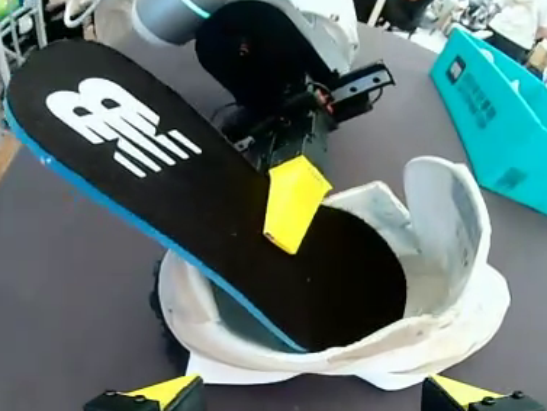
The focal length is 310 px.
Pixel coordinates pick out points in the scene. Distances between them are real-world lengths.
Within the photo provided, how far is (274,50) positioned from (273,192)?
0.315 ft

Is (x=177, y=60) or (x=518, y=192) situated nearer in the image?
(x=518, y=192)

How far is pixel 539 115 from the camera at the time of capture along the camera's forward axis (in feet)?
1.713

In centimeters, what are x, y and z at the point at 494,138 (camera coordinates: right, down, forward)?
(31.3, -11.7, 35.8)

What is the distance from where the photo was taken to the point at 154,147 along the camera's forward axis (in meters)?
0.097

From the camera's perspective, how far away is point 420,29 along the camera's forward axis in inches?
106.22

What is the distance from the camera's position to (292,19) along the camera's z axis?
0.157 metres

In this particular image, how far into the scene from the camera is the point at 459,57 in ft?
1.540

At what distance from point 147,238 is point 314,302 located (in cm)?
17.4

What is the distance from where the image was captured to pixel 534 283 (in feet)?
0.947

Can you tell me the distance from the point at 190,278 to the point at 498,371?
30.7cm

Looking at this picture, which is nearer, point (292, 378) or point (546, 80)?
point (292, 378)

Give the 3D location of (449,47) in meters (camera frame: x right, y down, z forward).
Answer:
(0.344, -0.359, 0.508)

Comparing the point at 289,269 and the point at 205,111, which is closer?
the point at 289,269

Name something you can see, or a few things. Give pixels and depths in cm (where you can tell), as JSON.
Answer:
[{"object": "insole", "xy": [193, 188], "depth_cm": 10.5}, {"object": "shoe", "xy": [447, 275]}]

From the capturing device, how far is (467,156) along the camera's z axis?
416 mm

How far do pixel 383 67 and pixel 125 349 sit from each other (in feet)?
0.839

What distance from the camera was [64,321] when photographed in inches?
7.73
